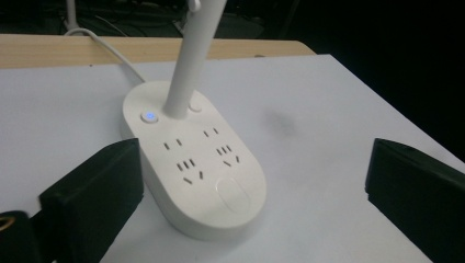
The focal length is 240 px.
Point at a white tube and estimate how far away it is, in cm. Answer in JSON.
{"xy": [202, 23], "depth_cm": 17.1}
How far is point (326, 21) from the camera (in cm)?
120.2
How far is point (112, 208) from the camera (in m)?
0.068
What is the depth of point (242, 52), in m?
0.513
